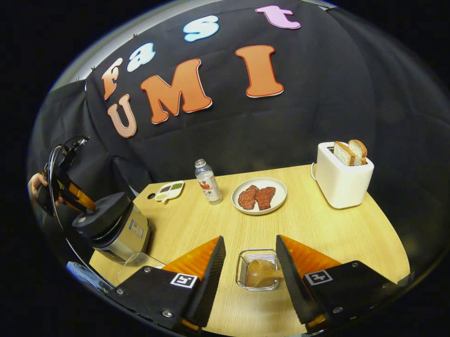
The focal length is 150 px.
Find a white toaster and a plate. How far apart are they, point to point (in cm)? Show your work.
White toaster: pixel (342, 179), depth ≈ 33.6 cm
Plate: pixel (263, 183), depth ≈ 59.8 cm
Gap across the image ≈ 18.5 cm
Depth gap = 59.8 − 33.6 = 26.2 cm
Distance = √(gap across the image² + depth gap²) = √(18.5² + 26.2²) = 32.1 cm
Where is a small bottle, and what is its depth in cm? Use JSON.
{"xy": [205, 176], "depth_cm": 50.2}
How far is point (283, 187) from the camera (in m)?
0.537
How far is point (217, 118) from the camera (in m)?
0.622
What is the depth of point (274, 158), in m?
0.704
